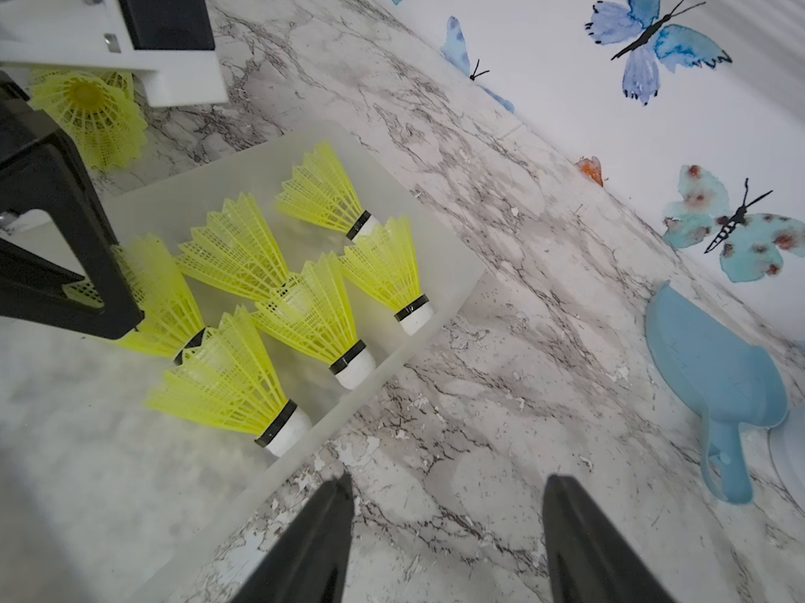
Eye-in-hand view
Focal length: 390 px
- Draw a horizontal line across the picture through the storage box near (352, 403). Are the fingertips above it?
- No.
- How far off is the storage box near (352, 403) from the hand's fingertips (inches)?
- Approximately 6.1 in.
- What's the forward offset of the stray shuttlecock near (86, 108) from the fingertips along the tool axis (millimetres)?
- Around 228 mm to go.
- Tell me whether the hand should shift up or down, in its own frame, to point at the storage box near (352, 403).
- The gripper should go down.
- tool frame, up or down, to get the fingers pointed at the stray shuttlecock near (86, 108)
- Go up.
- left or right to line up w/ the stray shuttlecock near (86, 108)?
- Left for the stray shuttlecock near (86, 108).
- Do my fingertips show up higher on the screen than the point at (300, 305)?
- No.
